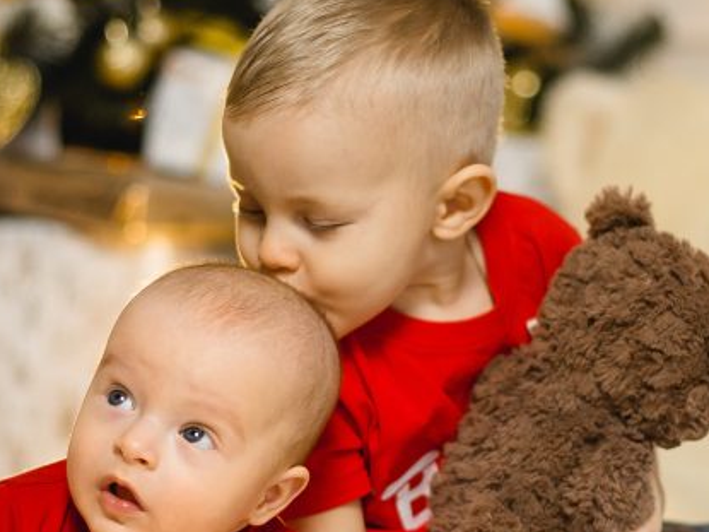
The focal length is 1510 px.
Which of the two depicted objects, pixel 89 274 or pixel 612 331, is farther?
pixel 89 274

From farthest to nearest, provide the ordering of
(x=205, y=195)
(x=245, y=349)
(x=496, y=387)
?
(x=205, y=195) > (x=496, y=387) > (x=245, y=349)

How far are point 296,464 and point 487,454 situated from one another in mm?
168

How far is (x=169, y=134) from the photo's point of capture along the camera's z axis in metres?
2.21

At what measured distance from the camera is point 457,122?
1.09 metres

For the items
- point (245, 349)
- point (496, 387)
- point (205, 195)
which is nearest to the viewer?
point (245, 349)

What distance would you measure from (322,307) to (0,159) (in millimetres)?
1380

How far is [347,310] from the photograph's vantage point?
106 centimetres

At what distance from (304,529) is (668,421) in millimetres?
277

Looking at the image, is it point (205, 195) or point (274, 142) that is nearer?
point (274, 142)

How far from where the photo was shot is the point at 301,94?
102 cm

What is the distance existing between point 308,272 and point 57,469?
0.22 m

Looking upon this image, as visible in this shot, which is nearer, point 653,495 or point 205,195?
point 653,495

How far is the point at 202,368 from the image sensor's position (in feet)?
3.06

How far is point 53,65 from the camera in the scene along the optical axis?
2296 mm

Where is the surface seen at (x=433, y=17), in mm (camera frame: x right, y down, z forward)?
(57, -176, 1090)

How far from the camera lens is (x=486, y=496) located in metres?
1.07

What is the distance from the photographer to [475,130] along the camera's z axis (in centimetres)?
112

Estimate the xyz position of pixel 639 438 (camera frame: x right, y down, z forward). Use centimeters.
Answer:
(21, 13, 110)

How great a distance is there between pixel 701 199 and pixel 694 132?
0.35ft

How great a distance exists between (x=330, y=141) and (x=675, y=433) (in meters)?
0.33

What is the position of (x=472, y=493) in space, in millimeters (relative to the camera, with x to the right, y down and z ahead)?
(86, 165, 1082)

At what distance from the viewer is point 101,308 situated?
2.21 m
